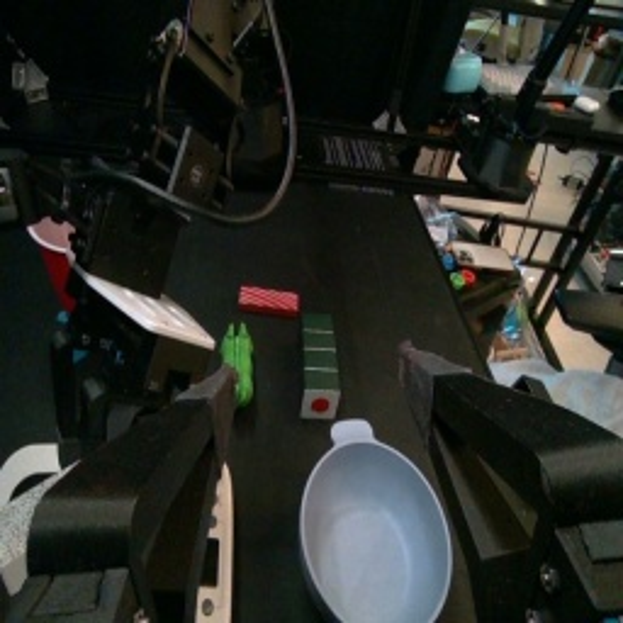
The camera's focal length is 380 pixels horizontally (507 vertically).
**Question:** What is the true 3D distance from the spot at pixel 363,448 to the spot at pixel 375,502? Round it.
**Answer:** The distance from the spot at pixel 363,448 to the spot at pixel 375,502 is 5 cm.

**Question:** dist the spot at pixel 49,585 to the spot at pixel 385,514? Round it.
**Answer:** The real-world distance between the spot at pixel 49,585 and the spot at pixel 385,514 is approximately 34 cm.

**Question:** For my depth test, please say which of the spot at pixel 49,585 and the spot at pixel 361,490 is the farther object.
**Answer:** Of the spot at pixel 49,585 and the spot at pixel 361,490, the one farther from the camera is the spot at pixel 361,490.

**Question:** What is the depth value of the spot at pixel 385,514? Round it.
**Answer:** The camera is separated from the spot at pixel 385,514 by 36 cm.

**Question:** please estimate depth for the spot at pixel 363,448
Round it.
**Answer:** The depth at the spot at pixel 363,448 is 35 cm.

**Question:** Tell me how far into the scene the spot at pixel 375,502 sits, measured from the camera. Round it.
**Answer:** The depth of the spot at pixel 375,502 is 37 cm.

